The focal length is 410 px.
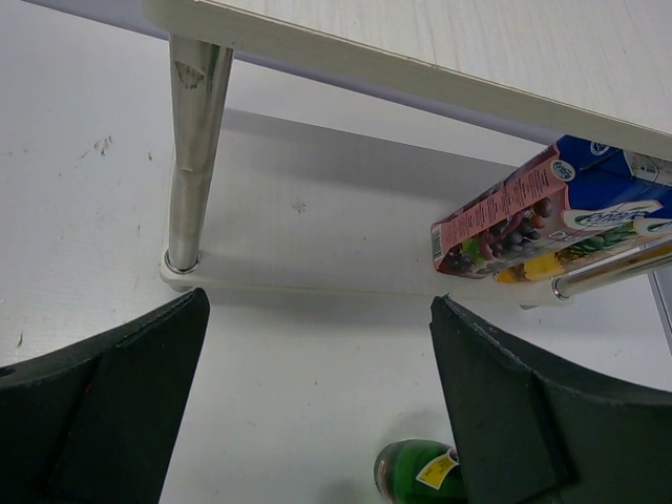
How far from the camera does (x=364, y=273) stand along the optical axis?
432mm

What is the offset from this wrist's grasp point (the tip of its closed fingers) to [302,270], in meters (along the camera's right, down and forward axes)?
(-0.025, -0.002, 0.260)

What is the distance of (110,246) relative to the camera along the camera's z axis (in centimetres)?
41.6

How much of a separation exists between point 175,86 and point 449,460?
1.113 feet

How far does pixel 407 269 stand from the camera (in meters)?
0.454

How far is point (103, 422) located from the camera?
8.4 centimetres

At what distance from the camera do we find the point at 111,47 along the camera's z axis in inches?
19.37

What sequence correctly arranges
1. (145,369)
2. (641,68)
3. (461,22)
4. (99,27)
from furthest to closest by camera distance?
(99,27)
(641,68)
(461,22)
(145,369)

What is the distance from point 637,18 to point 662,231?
199 mm

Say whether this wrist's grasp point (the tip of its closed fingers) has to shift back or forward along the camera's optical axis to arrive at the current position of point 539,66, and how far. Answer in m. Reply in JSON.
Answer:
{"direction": "forward", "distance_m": 0.024}

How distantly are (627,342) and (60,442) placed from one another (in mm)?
753

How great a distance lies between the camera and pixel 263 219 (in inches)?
16.26

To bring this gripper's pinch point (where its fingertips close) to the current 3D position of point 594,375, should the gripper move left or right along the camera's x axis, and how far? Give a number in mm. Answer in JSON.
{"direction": "right", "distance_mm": 57}

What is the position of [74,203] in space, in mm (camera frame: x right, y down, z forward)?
(-267, -53, 417)

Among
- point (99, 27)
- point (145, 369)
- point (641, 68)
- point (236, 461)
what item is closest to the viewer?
point (145, 369)

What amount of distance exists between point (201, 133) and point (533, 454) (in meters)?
0.179

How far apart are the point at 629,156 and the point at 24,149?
1.770 feet

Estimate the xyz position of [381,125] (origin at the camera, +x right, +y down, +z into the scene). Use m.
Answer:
(0.069, -0.189, 0.601)

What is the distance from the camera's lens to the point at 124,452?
9.3cm

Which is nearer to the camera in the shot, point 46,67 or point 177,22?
point 177,22

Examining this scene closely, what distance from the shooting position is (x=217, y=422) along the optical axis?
0.395 metres

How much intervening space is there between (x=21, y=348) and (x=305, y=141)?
34.0 cm

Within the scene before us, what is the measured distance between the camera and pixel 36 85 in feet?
1.460

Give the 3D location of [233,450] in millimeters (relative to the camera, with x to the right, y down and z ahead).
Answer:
(-96, 188, 391)

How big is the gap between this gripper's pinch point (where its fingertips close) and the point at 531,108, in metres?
0.120

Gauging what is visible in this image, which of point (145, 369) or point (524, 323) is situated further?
point (524, 323)

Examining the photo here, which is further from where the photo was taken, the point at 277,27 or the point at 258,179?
the point at 258,179
